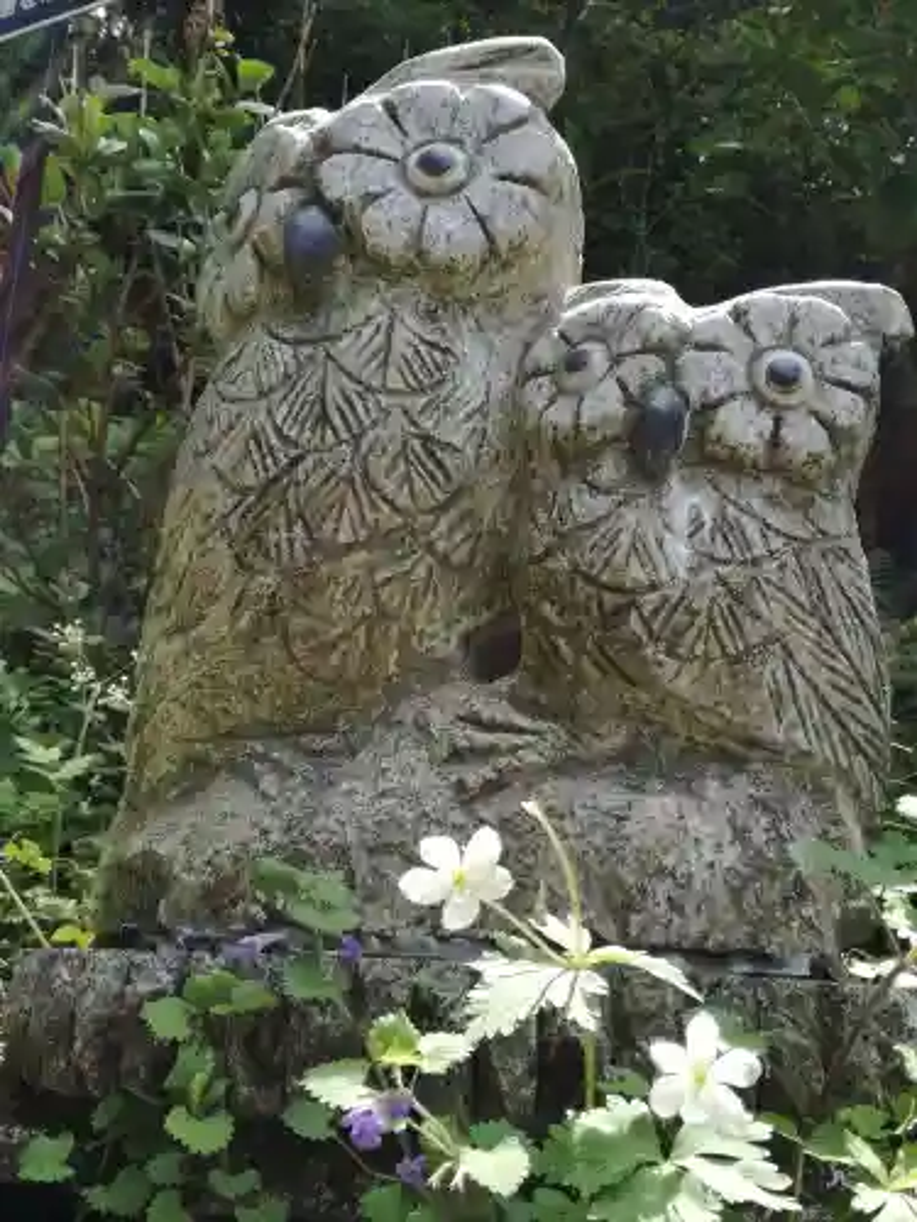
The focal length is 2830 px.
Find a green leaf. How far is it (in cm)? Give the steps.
Position in the image: (602, 1147)
Edge pixels: (544, 1171), (654, 1125)
Apparent size = sqrt((654 - 544)**2 + (1171 - 1125)**2) = 119 px
Real size ~ 3.1 cm
Depth = focal length * real size / apparent size = 2830 * 3.1 / 119 = 73.7 cm
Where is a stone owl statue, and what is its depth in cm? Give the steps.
Position in the image: (355, 414)
Edge pixels: (113, 839), (495, 40)
Apparent size = sqrt((495 - 113)**2 + (839 - 40)**2) = 886 px
Real size ~ 30.3 cm
Depth = focal length * real size / apparent size = 2830 * 30.3 / 886 = 96.8 cm
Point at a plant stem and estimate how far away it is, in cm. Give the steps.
Position in the image: (563, 861)
Edge pixels: (536, 802), (580, 927)
Apparent size = sqrt((580 - 536)**2 + (927 - 802)**2) = 133 px
Real size ~ 3.5 cm
Depth = focal length * real size / apparent size = 2830 * 3.5 / 133 = 74.5 cm
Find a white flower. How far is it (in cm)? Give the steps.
Position in the image: (458, 876)
Edge pixels: (404, 895), (497, 863)
Apparent size = sqrt((497 - 404)**2 + (895 - 863)**2) = 98 px
Real size ~ 2.6 cm
Depth = focal length * real size / apparent size = 2830 * 2.6 / 98 = 75.1 cm
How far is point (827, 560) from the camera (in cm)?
94.3
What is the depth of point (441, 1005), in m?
0.82
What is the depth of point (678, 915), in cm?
89.7
